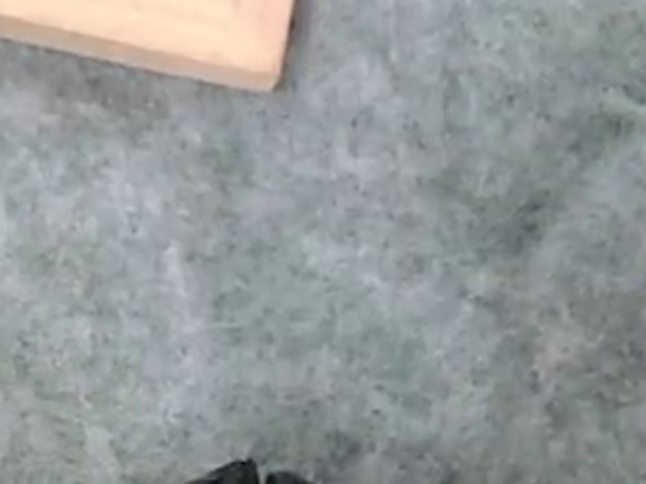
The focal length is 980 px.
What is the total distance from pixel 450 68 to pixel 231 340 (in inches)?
1.98

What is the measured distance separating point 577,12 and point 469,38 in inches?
0.68

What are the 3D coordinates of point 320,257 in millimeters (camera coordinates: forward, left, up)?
(137, 0, -2)

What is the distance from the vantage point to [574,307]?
0.468 ft

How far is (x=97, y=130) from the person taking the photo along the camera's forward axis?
13.4cm

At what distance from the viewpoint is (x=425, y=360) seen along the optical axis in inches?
5.42

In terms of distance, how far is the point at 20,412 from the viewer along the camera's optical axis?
0.416 ft

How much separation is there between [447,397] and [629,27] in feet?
0.204

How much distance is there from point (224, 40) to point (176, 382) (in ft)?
0.147

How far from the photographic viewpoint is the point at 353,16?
144 millimetres

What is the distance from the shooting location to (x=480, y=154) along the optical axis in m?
0.144

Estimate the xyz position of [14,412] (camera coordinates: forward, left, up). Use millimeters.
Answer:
(127, 40, -22)

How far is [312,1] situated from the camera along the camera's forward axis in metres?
0.143

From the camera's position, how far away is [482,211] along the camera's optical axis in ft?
0.468

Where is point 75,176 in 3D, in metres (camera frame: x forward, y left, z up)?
(0.133, 0.033, 0.009)

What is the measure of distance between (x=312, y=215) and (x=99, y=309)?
3.2cm

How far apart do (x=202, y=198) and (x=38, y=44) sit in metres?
0.029

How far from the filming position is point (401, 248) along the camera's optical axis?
0.140 metres
